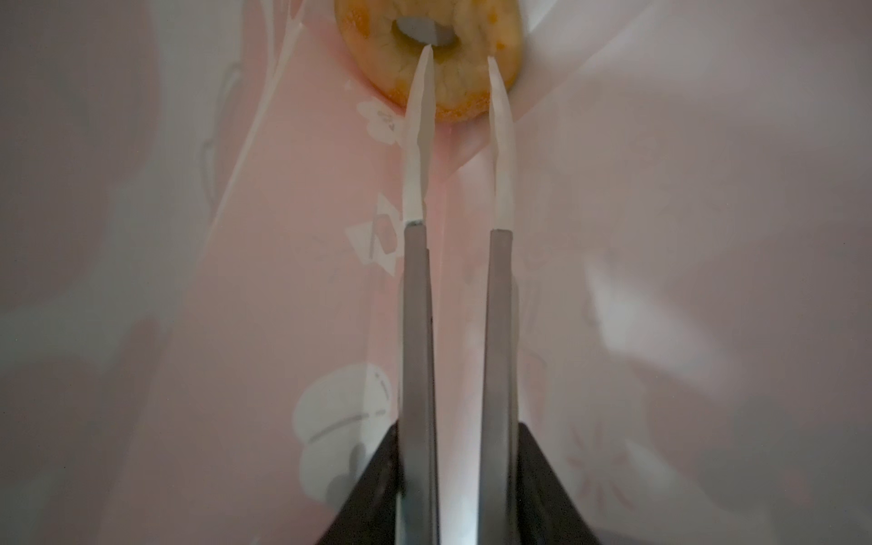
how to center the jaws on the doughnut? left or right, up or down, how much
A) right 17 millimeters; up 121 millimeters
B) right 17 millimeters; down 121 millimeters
A
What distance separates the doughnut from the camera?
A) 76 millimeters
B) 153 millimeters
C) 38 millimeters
B
